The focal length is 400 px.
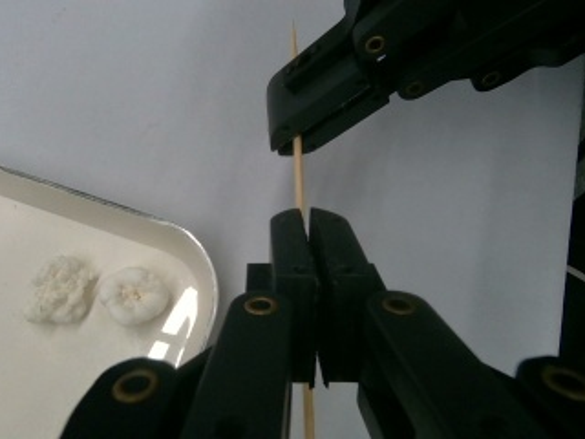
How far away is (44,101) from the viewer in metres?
0.18

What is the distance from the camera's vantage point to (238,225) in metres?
0.17

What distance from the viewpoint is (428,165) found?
0.596 ft

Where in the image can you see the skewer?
(298,172)

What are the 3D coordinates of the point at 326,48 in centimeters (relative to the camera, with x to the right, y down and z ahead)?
(1.0, -5.1, 12.0)

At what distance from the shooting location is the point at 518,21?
4.21 inches

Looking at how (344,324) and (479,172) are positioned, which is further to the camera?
(479,172)

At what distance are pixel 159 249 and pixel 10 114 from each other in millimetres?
104

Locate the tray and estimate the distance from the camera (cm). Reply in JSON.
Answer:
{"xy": [191, 251], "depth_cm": 14.8}

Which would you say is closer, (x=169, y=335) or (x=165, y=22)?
(x=169, y=335)

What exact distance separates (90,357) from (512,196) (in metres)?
0.18

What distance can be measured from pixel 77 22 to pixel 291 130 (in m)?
0.15

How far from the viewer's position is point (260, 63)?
19.6 cm

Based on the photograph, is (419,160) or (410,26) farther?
(419,160)

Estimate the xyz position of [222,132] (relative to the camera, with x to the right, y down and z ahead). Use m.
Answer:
(-0.033, -0.040, 0.181)

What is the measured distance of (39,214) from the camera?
158 millimetres

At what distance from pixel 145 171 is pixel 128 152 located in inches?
0.49

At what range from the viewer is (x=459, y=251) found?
0.17 m

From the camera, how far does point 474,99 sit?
0.20 m
